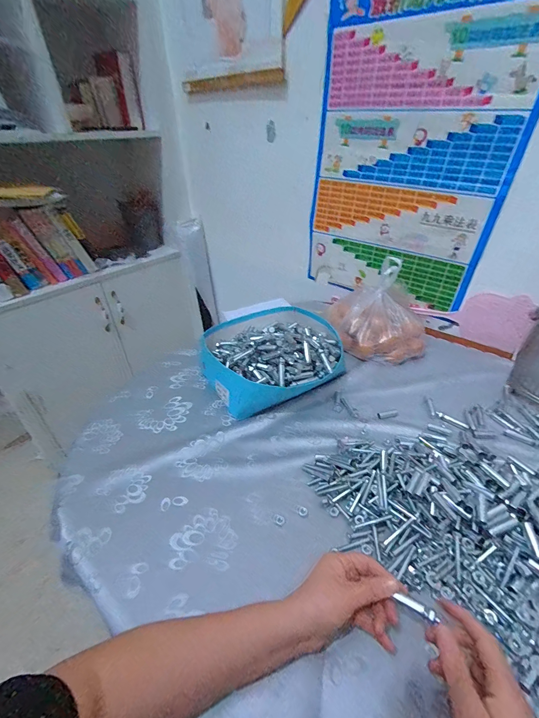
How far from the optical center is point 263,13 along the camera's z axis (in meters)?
0.760

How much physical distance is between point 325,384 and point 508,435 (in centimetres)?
33.5

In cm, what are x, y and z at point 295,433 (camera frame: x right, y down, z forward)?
(4.7, 13.6, 57.6)

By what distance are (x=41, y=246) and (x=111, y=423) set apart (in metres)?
0.736

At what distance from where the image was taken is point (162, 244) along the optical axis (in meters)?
1.380

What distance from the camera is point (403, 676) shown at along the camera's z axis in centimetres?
31.6

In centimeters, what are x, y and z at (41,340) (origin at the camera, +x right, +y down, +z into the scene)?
(-81.1, -6.5, 112.0)

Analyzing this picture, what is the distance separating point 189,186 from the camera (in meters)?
1.252

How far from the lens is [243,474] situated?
51.3 cm

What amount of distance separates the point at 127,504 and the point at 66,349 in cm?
94.9

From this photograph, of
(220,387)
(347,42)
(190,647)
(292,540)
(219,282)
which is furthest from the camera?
(219,282)

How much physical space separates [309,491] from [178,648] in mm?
247

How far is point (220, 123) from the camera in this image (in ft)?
3.483

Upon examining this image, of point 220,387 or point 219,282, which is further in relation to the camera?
point 219,282

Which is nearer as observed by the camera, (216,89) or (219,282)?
(216,89)

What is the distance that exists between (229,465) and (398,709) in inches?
13.22

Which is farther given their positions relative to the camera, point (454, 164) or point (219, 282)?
point (219, 282)

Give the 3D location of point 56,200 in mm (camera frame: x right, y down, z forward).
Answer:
(-641, -479, 947)

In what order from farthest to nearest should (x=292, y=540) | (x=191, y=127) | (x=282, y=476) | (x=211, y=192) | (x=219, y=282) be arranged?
(x=219, y=282)
(x=211, y=192)
(x=191, y=127)
(x=282, y=476)
(x=292, y=540)

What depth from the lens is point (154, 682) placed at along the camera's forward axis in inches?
11.01

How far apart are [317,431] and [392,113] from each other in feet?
2.356

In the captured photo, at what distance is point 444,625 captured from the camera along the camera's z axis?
0.959ft

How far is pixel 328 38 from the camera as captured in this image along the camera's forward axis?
71.1cm
